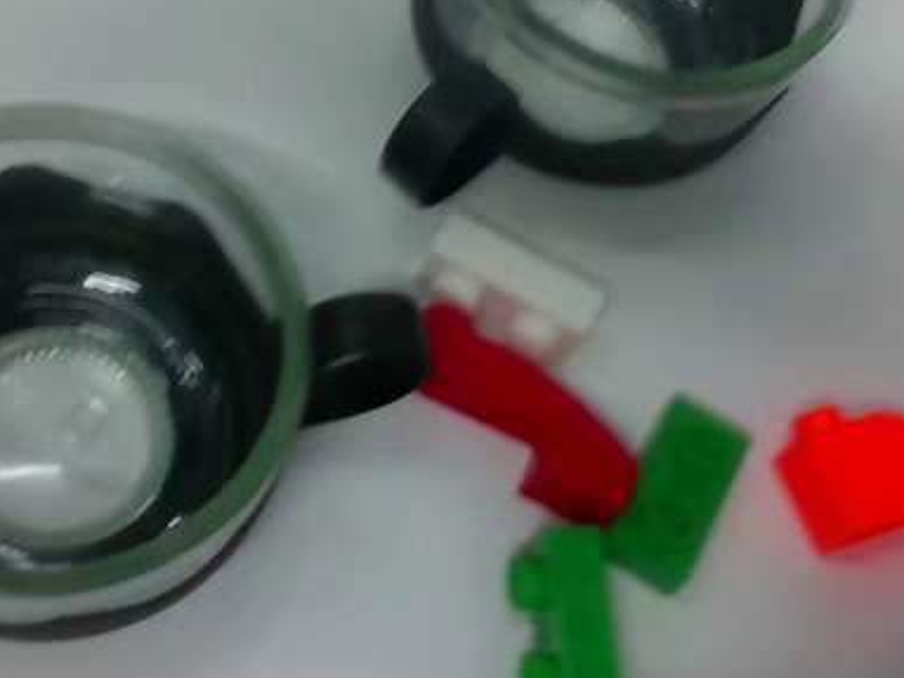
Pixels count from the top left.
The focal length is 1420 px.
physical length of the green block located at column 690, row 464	3.2 cm.
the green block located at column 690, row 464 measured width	1.5 cm.
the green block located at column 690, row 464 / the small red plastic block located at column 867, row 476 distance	3.1 cm.
